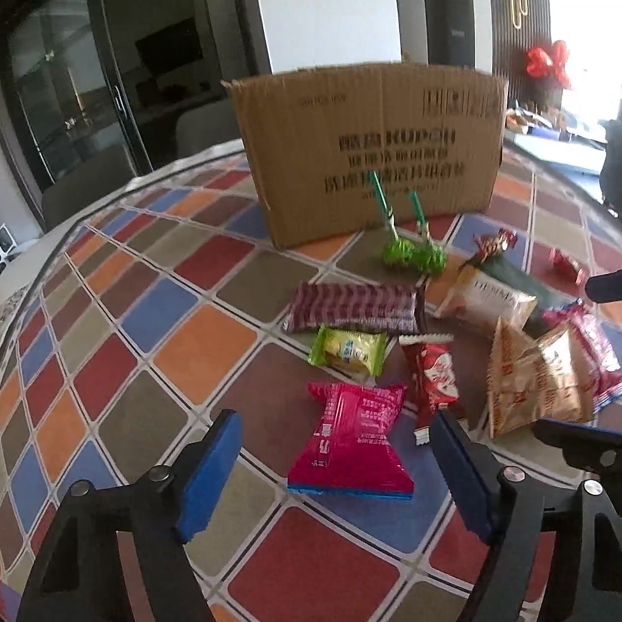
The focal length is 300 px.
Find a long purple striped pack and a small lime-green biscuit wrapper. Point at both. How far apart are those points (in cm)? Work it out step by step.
Long purple striped pack: at (355, 307), depth: about 20.2 cm
Small lime-green biscuit wrapper: at (348, 351), depth: about 17.4 cm
Gap in the image plane: about 2.9 cm
Depth gap = 20.2 - 17.4 = 2.8 cm
Distance = sqrt(gap in the image plane^2 + depth gap^2) = sqrt(2.9^2 + 2.8^2) = 4.0 cm
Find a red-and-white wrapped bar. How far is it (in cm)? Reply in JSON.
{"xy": [434, 378], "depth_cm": 15.1}
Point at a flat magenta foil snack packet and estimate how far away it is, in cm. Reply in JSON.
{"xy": [353, 442], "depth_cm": 12.4}
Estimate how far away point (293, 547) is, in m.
0.123
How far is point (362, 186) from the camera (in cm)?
22.6
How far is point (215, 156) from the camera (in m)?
0.509
